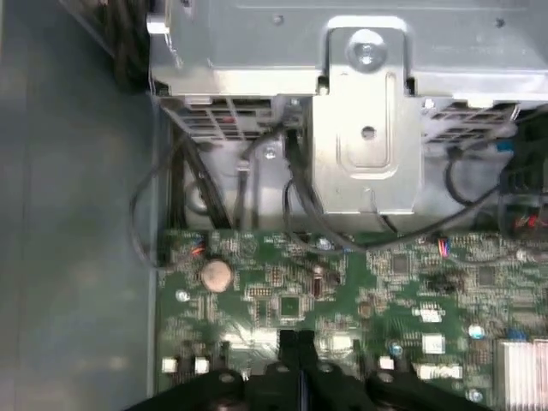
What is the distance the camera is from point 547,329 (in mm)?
225

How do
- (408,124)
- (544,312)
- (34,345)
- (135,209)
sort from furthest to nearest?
(544,312)
(135,209)
(408,124)
(34,345)

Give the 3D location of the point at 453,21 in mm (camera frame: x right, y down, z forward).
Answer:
(82, -84, 151)

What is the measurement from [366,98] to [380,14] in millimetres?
39

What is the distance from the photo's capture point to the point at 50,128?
4.48 inches

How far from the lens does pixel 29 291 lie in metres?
0.103

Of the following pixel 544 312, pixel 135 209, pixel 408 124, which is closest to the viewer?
pixel 408 124

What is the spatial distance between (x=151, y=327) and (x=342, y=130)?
17.2 cm

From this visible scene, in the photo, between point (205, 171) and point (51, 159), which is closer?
point (51, 159)

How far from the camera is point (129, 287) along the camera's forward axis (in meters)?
0.189

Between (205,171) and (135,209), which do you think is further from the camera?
(205,171)

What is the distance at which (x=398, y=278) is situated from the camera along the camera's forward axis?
227mm

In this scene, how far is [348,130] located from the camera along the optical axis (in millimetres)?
149

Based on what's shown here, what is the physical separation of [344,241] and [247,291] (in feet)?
0.254

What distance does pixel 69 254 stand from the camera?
12.7 centimetres

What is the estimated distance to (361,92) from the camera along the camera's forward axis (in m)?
0.150

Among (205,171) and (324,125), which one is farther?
(205,171)

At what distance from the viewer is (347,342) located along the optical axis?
226 millimetres

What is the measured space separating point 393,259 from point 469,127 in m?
0.094

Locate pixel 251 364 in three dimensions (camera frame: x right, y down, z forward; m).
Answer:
(-0.014, 0.103, 0.224)

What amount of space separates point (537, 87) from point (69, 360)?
0.229 m

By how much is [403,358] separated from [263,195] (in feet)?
0.462

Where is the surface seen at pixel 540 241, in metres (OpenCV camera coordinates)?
(0.181, 0.022, 0.226)
